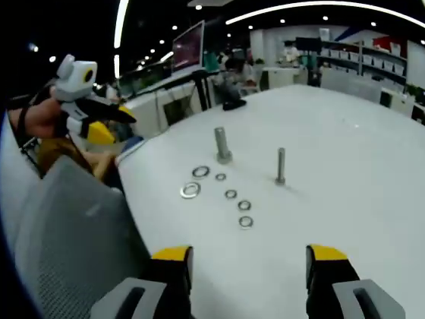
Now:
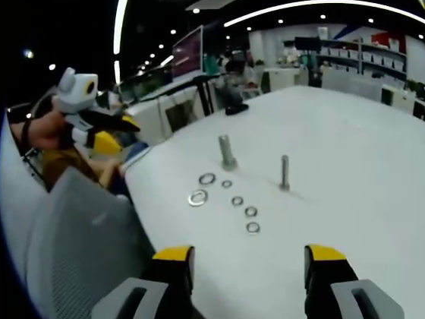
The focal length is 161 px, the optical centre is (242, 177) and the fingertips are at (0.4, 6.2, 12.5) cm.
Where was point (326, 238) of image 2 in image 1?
[324, 236]
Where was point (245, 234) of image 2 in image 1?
[238, 228]
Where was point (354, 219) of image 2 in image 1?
[353, 216]
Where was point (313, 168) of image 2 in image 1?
[309, 163]
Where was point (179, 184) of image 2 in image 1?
[172, 177]
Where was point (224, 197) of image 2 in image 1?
[217, 190]
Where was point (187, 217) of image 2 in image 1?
[180, 209]
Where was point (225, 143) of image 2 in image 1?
[220, 135]
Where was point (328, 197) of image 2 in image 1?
[325, 193]
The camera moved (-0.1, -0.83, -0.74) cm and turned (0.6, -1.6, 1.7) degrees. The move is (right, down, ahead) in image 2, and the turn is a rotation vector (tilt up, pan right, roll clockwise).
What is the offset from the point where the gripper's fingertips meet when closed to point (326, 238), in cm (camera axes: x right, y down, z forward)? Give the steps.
Same point in image 1: (324, 236)
Lens distortion: too large to triangulate
Estimated depth ≈ 17.3 cm
Right of the camera ≈ 10.5 cm
Down from the camera ≈ 7.7 cm
Offset = (right, down, depth) − fingertips = (10.5, 7.7, 17.3) − (0.4, 6.2, 12.5) = (10.1, 1.5, 4.8) cm
Is that point where the fingertips would close? no
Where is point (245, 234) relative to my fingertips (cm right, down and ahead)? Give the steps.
Same point in image 1: (238, 228)
Lens distortion: small
Without the rotation = (238, 228) rotated by (-0.6, 1.6, -1.7) degrees = (244, 230)
Parallax in y = 230 − 234 = -4 px, too small to triangulate
Estimated depth ≈ 20.2 cm
Right of the camera ≈ 0.3 cm
Down from the camera ≈ 7.5 cm
Offset = (right, down, depth) − fingertips = (0.3, 7.5, 20.2) − (0.4, 6.2, 12.5) = (-0.1, 1.3, 7.7) cm
Is that point where the fingertips would close? no
